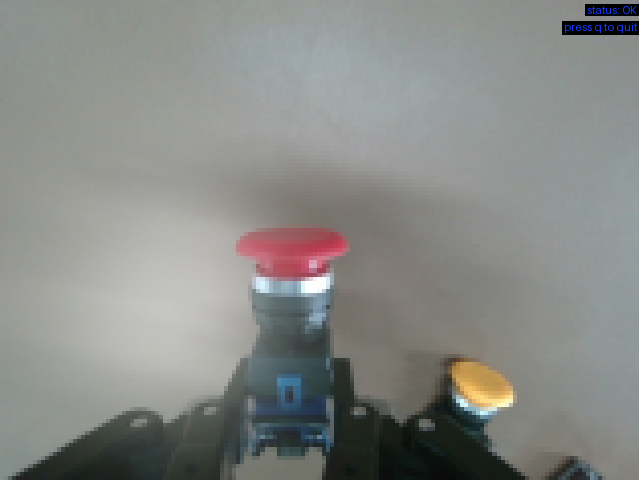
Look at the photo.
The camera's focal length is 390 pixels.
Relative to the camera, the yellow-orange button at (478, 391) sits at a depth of 23.0 centimeters.
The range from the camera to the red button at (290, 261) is 12.8 centimeters.
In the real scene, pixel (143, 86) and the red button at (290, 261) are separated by 15.8 centimeters, point to point.
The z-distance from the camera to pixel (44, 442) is 28.3 centimeters.
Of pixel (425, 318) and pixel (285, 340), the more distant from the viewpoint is pixel (425, 318).
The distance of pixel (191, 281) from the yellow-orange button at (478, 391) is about 19.0 centimeters.
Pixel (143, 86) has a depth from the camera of 21.7 centimeters.
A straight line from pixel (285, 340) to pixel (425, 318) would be 14.3 centimeters long.
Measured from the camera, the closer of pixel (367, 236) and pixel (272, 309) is pixel (272, 309).
